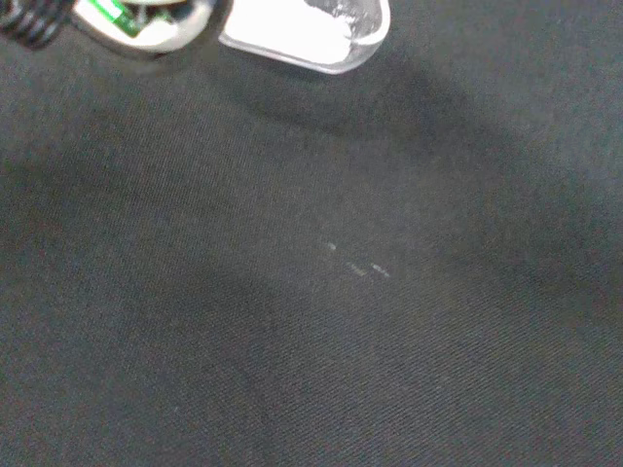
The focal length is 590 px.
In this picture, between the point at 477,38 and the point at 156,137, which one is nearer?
the point at 156,137

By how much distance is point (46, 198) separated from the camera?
149 millimetres

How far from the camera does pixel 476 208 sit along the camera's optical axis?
0.582 feet

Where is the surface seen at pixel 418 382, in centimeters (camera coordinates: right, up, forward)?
(2.6, -3.7, 15.0)

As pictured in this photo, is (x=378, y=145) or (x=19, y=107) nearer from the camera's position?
(x=19, y=107)

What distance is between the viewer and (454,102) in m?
0.194

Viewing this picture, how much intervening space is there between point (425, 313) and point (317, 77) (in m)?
0.081

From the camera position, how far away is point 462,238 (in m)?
0.172

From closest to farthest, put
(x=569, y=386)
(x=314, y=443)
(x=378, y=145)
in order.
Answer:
(x=314, y=443) < (x=569, y=386) < (x=378, y=145)

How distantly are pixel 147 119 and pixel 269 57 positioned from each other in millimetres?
44

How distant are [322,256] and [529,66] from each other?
0.109 m

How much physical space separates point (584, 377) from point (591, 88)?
0.106 m

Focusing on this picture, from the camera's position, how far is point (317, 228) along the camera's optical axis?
163 mm

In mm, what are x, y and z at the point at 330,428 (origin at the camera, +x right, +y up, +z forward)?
(4, -46, 140)

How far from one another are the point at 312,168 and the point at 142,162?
4.7 centimetres

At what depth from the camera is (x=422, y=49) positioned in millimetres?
201

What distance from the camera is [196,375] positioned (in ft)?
0.455

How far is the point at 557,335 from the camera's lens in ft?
0.540

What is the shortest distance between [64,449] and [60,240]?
49mm

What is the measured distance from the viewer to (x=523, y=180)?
0.610ft

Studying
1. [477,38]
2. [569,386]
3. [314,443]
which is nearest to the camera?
[314,443]

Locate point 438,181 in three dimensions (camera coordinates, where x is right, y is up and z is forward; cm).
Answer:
(3.7, 1.6, 17.9)

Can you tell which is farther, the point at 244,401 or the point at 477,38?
the point at 477,38
